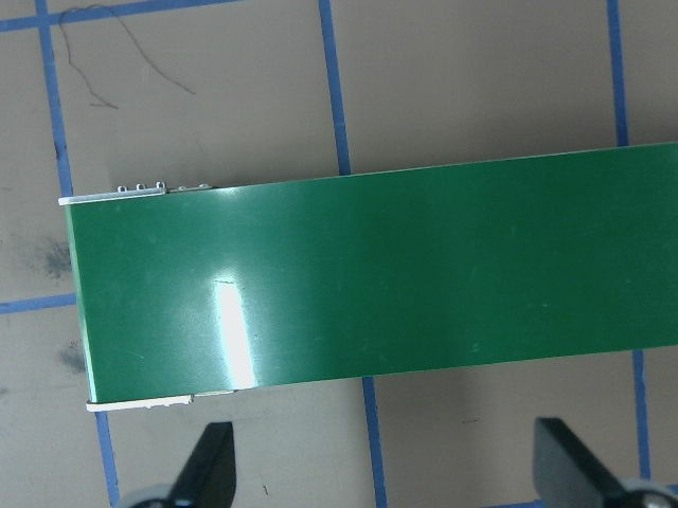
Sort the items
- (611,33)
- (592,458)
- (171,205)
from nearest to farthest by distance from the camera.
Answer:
(592,458) < (171,205) < (611,33)

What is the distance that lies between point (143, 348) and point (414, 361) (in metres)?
0.20

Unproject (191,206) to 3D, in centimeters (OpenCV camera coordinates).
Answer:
(-11.3, -3.3, 36.1)

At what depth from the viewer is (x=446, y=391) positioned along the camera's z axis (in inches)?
17.31

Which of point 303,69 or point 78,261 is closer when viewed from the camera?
point 78,261

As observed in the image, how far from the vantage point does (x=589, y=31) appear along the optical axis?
42.1 cm

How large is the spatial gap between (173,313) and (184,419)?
0.425ft

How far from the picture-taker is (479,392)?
0.44 meters

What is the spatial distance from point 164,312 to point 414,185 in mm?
209

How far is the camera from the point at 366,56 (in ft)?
1.38

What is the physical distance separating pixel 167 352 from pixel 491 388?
278 millimetres

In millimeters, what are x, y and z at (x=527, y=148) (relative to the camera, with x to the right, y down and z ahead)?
(158, -89, 427)

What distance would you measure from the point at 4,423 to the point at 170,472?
0.512ft

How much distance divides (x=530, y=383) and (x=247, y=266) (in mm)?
272

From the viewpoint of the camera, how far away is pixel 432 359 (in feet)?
1.21

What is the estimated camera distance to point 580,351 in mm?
369

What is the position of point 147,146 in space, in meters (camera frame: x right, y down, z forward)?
(-0.172, -0.091, 0.426)

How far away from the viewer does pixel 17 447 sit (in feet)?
1.45

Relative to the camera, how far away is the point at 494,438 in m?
0.44

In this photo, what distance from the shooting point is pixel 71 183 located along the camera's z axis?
42.8 centimetres

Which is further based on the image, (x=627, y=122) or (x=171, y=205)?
(x=627, y=122)

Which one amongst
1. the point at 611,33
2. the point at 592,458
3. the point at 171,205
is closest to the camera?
the point at 592,458

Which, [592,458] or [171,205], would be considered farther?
[171,205]
